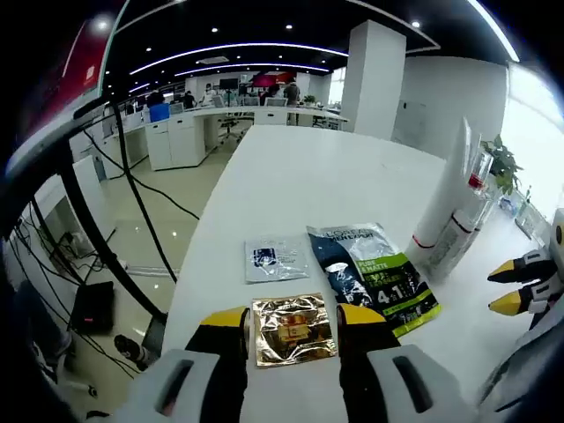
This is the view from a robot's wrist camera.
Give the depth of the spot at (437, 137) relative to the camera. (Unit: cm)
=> around 179.8 centimetres
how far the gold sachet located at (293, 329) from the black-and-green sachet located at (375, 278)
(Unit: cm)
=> around 10.1 centimetres
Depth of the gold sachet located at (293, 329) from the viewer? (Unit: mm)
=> around 136 millimetres
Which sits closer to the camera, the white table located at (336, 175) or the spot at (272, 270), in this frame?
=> the spot at (272, 270)
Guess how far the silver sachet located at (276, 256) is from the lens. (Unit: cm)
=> around 19.8 centimetres
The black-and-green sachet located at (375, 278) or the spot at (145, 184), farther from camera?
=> the spot at (145, 184)
